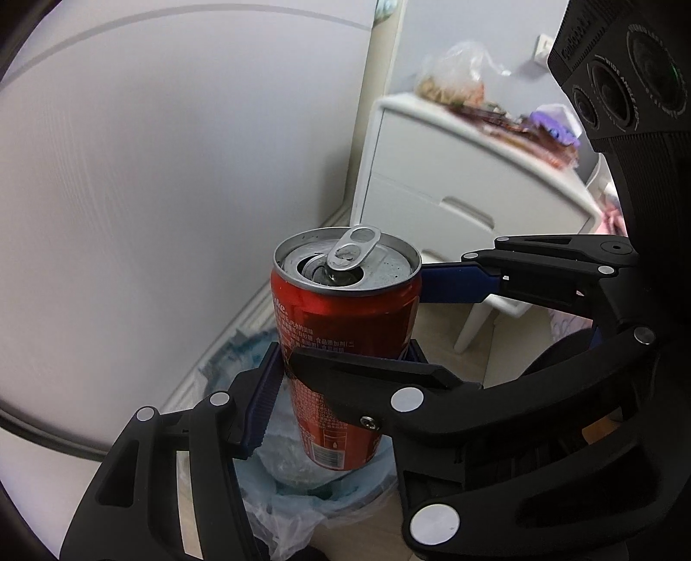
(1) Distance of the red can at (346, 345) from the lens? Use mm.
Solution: 90 mm.
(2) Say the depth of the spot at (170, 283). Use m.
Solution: 0.336 m.
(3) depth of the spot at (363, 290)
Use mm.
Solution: 83 mm.
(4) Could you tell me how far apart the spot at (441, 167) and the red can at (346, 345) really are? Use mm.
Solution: 382 mm.
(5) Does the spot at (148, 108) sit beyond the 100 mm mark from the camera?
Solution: Yes.
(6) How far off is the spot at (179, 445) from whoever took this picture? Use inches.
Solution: 2.5 in.
